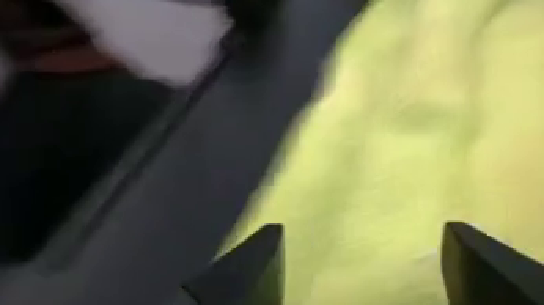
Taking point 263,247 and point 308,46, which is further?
point 308,46

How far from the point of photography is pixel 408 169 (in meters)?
0.198

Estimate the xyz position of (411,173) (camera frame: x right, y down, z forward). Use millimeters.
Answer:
(55, 8, 197)

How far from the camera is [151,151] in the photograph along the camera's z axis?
0.798 ft

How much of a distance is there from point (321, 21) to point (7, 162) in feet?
1.288

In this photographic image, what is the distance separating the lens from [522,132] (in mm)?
211

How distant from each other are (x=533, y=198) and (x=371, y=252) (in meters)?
0.069

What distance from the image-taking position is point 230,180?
22.5 centimetres

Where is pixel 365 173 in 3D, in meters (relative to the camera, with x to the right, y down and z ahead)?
(0.038, 0.009, 0.203)

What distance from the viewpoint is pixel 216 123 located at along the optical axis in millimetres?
255

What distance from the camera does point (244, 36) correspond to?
0.312 m

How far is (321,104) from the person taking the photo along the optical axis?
241 mm

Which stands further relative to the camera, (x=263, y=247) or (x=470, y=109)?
(x=470, y=109)

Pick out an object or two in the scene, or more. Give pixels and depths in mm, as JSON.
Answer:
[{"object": "strip", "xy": [469, 139], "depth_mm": 210}]

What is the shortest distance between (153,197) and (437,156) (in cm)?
12.0

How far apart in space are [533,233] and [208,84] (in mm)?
179

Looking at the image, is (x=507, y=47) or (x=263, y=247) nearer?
(x=263, y=247)

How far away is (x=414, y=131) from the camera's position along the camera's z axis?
211 mm
